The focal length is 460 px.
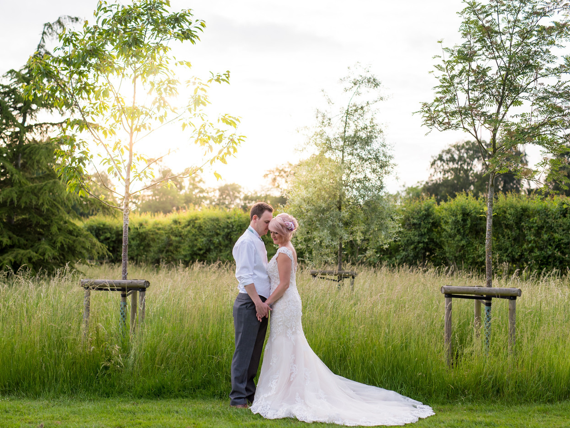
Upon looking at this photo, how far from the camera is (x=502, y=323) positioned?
6.24 m

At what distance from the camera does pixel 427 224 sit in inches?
517

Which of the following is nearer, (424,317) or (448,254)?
(424,317)

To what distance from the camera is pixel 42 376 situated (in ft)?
16.7

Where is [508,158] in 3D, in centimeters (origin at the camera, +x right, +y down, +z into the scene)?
(260, -64, 540)

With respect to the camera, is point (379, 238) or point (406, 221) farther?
point (406, 221)

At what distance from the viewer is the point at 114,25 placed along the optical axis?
5.29 metres

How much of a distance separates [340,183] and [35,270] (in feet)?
30.0

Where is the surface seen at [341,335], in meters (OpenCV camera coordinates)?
(0.70, 1.52, 5.72)

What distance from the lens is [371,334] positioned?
18.4 feet

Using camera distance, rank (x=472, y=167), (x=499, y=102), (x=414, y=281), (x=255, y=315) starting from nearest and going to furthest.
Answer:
(x=255, y=315), (x=499, y=102), (x=414, y=281), (x=472, y=167)

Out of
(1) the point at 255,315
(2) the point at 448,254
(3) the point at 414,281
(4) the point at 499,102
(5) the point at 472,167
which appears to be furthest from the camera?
(5) the point at 472,167

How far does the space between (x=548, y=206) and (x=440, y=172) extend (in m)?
31.9

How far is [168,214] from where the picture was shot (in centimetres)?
1715

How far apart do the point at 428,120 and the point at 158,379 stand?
462 cm

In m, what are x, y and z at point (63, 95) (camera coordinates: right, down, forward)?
(-2.69, -1.43, 5.47)

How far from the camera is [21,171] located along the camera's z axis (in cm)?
1275

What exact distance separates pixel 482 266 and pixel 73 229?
38.0 feet

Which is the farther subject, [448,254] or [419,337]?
[448,254]

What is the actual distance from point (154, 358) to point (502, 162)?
15.3 feet

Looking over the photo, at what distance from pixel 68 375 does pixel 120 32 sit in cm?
399

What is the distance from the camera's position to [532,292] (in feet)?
23.2

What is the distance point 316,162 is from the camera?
30.1 feet
